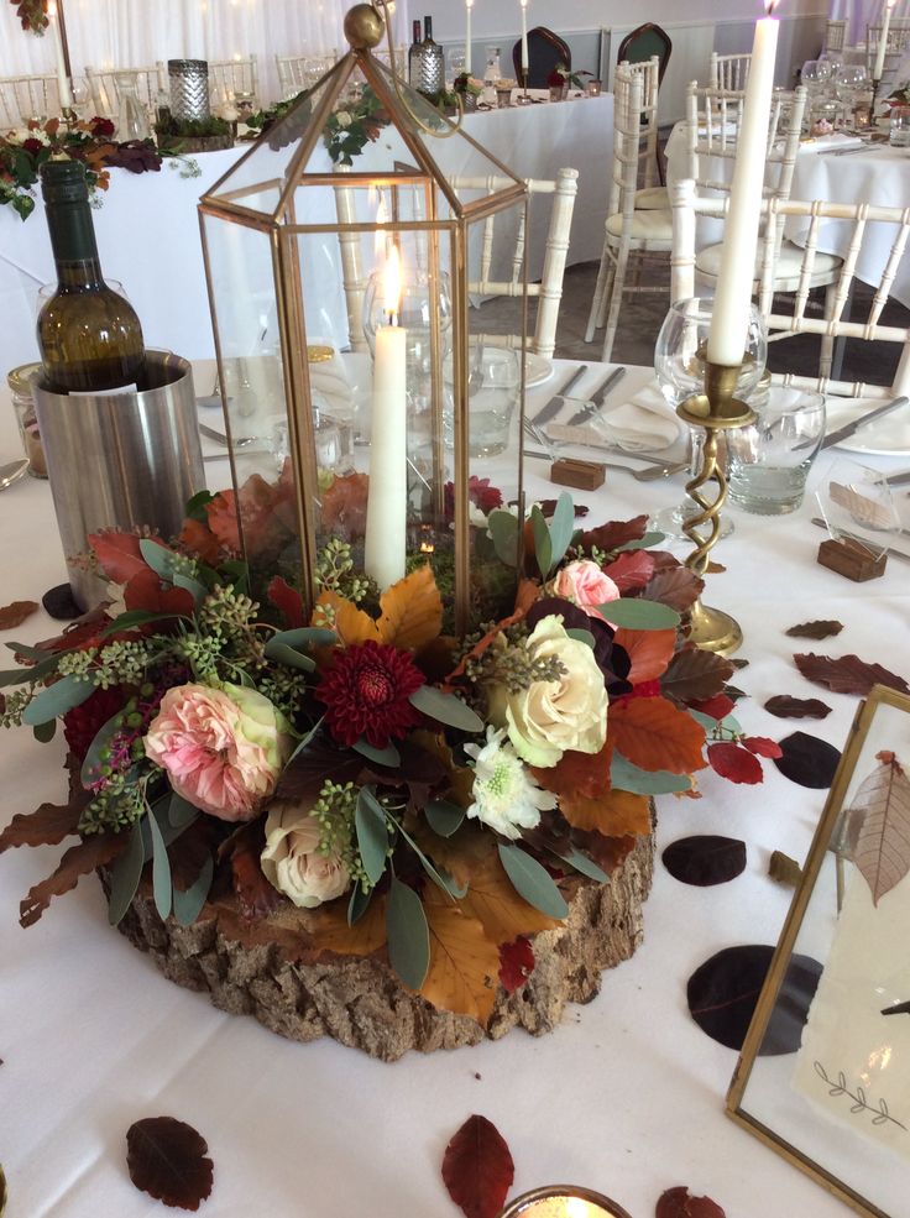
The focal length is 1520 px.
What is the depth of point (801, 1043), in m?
0.755
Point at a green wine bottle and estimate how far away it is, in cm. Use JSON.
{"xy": [83, 299], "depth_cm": 106.9}
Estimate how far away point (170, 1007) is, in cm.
84.6
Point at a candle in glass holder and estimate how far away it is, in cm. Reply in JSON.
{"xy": [388, 444], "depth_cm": 82.7}
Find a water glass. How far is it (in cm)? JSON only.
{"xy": [775, 451], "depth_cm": 127.8}
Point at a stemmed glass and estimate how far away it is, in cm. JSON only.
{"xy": [691, 381], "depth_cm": 127.6}
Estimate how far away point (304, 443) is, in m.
0.818
